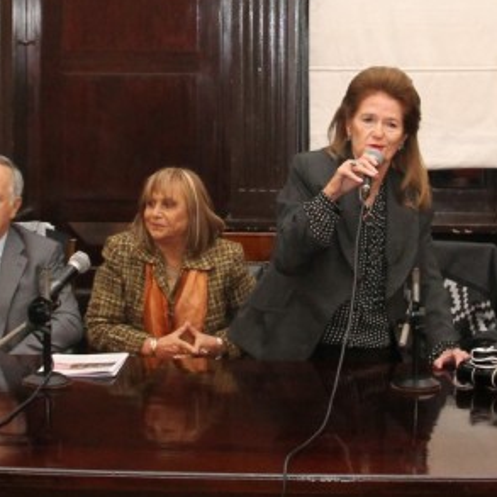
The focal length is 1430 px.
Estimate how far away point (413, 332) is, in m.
3.137
